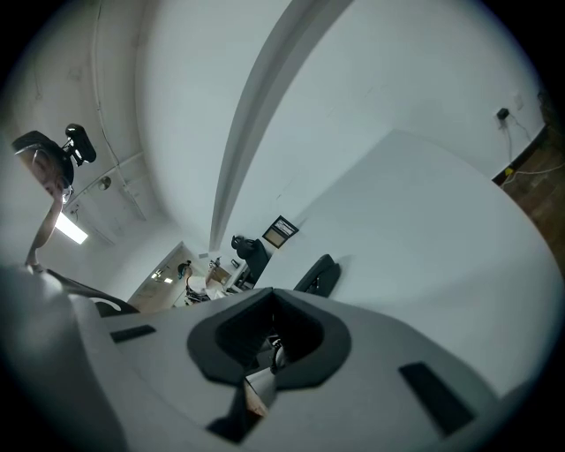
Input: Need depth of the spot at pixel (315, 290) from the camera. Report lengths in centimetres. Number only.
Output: 26.1
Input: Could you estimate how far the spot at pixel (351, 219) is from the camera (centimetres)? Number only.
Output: 37.3
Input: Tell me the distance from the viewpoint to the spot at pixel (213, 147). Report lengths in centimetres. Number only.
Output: 79.1
